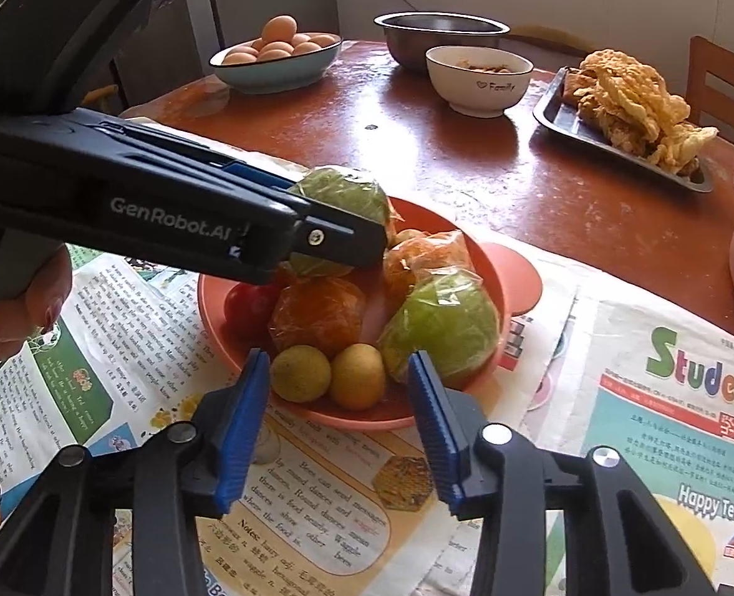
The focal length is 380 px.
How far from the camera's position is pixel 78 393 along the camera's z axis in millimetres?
165

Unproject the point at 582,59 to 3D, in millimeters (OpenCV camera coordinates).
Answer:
(657, -680, 836)

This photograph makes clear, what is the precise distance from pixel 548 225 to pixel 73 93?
0.877 feet

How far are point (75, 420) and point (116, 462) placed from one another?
0.13 m

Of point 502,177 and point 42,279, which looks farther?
point 502,177

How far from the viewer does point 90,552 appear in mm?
46

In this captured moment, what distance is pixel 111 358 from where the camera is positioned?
181 mm

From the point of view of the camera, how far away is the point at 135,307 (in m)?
0.20

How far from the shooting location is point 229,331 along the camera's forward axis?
0.17m

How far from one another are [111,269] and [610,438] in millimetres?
314

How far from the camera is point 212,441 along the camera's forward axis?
2.98 inches

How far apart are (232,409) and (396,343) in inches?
2.93

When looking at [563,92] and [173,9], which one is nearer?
[563,92]

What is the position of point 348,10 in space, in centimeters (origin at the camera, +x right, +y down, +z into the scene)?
(-4.6, -97.0, 103.2)

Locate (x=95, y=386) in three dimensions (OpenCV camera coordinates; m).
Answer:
(-0.148, 0.052, 0.168)

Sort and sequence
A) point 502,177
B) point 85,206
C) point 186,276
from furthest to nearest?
point 502,177
point 186,276
point 85,206

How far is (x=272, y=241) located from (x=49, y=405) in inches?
7.45

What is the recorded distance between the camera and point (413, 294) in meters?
0.15

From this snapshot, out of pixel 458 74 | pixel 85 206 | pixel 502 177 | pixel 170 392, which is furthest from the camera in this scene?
pixel 458 74

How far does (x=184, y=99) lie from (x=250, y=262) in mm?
518

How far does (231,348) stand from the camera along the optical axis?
0.16 meters

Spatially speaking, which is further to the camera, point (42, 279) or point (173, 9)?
point (173, 9)

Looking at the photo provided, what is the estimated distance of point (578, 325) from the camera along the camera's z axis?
0.18 metres
